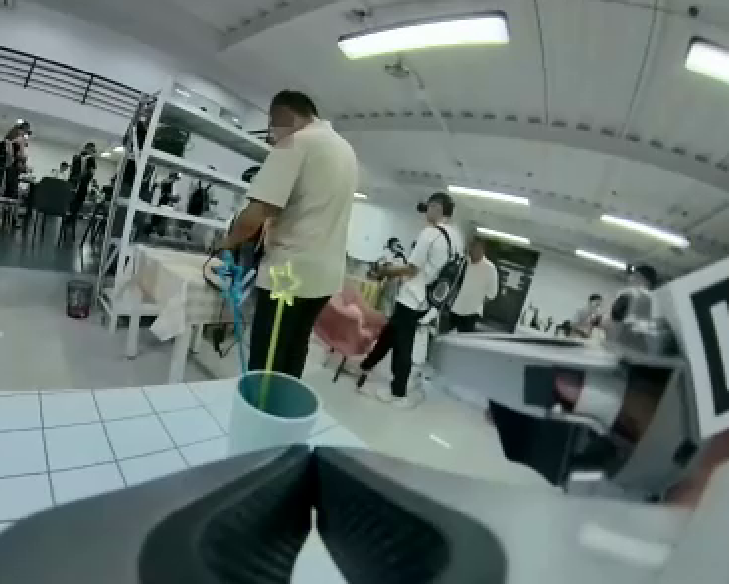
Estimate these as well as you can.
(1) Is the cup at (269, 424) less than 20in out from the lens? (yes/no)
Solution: Yes.
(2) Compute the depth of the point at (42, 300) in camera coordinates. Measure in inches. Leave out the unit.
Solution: 63.6
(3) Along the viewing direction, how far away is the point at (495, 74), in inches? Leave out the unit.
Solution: 87.3
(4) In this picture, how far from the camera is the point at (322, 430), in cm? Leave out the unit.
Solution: 42.5
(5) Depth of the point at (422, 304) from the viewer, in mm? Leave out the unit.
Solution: 2500
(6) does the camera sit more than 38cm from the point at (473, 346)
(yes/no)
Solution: No.
